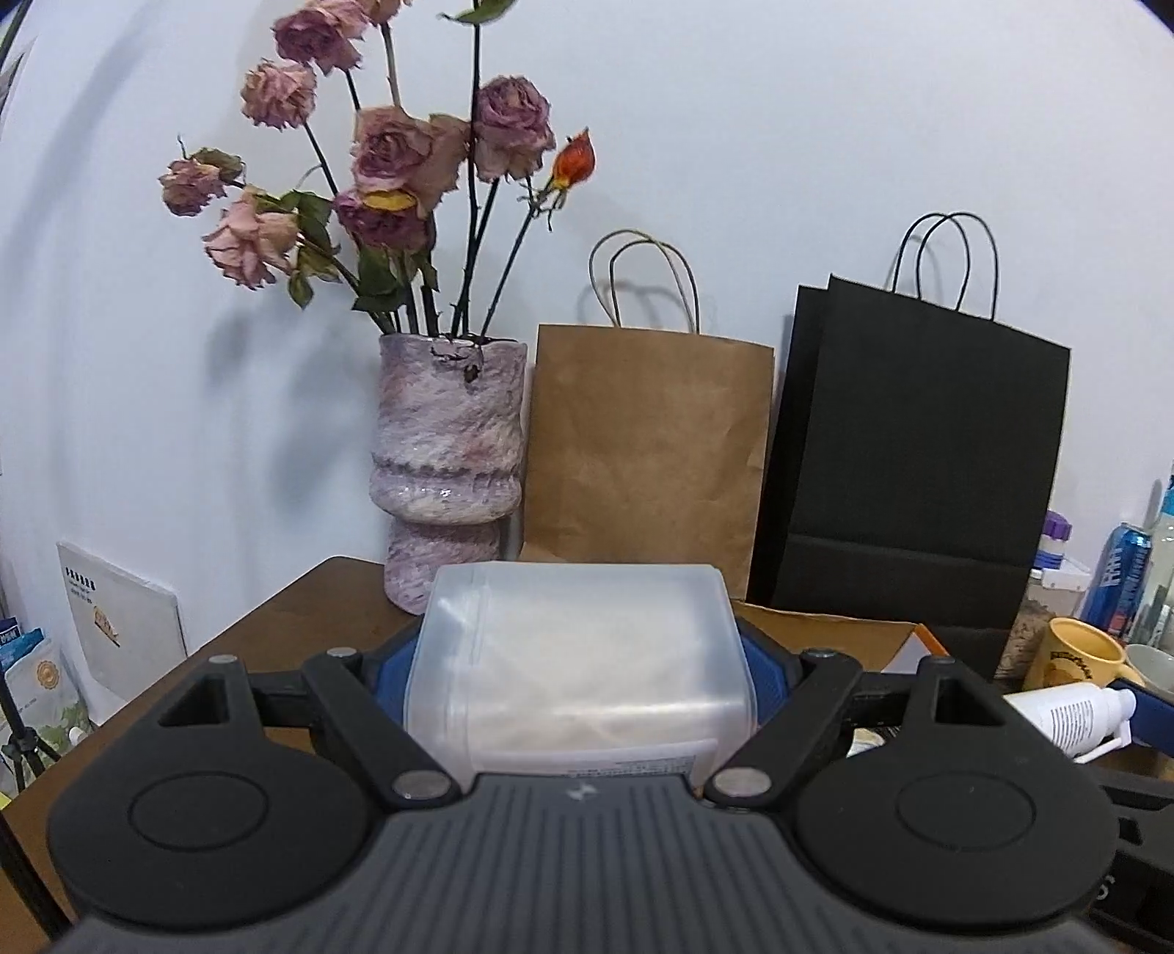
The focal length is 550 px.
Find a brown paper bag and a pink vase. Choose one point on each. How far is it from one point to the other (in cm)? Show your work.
Brown paper bag: pixel (646, 425), depth ≈ 45.0 cm
Pink vase: pixel (446, 455), depth ≈ 41.0 cm
Gap in the image plane ≈ 15.9 cm
Depth gap = 45.0 - 41.0 = 4.0 cm
Distance = √(gap in the image plane² + depth gap²) = √(15.9² + 4.0²) = 16.4 cm
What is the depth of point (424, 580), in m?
0.452
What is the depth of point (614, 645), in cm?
10.7
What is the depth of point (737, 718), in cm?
9.5
